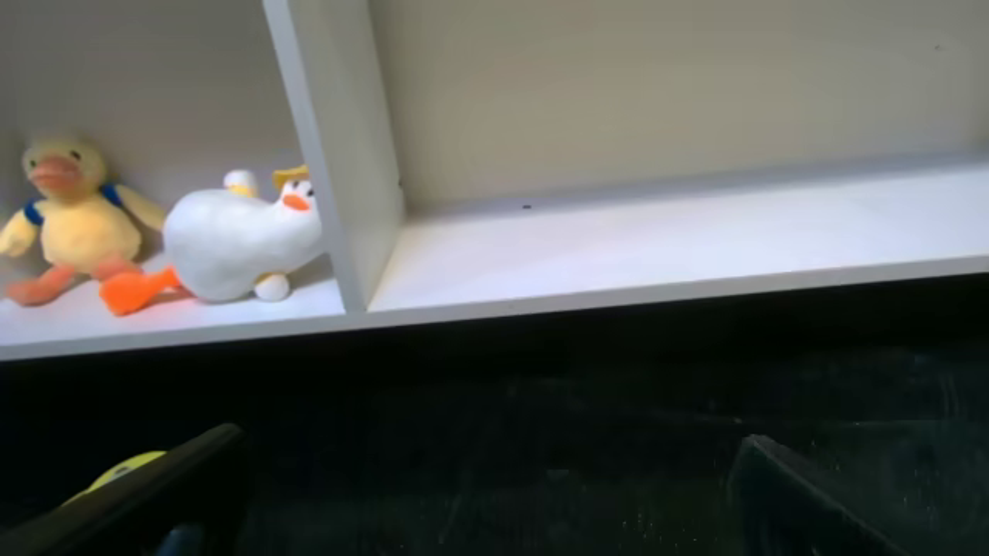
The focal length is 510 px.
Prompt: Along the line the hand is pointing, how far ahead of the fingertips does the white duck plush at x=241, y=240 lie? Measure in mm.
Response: 223

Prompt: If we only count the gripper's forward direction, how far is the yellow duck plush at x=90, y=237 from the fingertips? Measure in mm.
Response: 288

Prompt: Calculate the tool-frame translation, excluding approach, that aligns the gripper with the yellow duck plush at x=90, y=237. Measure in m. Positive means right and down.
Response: (-0.323, 0.083)

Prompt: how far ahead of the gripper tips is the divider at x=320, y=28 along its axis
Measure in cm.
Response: 24.4

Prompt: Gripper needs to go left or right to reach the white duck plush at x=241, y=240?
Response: left

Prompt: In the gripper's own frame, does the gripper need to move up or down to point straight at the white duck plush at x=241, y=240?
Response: down

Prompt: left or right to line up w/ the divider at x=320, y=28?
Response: left

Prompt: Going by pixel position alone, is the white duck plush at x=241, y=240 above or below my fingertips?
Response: above

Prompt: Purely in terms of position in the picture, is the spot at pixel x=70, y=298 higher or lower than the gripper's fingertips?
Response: higher

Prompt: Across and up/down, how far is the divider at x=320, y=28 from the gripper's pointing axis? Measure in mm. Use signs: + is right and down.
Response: (-102, -66)

